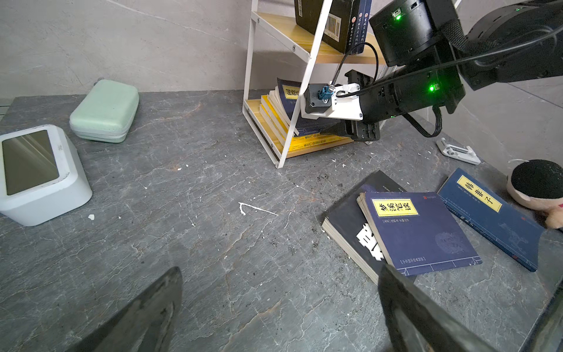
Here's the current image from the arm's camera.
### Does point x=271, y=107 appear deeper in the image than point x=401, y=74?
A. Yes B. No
A

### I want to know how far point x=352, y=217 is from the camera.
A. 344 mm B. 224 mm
A

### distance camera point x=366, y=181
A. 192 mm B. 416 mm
B

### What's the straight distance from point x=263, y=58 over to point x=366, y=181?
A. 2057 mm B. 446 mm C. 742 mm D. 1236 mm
B

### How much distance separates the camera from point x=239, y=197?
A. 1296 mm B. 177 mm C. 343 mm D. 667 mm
C

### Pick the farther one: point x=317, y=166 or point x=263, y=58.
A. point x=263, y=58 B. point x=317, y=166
A

